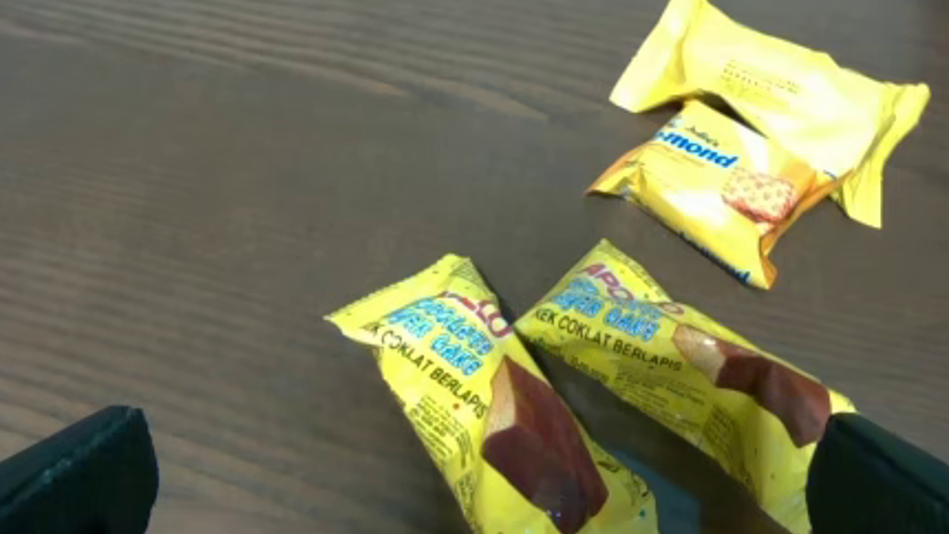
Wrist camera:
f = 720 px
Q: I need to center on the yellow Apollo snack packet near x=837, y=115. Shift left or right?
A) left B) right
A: B
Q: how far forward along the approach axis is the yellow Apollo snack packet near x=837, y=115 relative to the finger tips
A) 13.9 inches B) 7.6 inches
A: B
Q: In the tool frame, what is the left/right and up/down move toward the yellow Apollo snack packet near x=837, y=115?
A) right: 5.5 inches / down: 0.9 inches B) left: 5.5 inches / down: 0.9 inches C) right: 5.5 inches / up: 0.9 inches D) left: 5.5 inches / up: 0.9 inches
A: A
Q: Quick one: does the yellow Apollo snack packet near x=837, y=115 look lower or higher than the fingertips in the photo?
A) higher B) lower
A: A
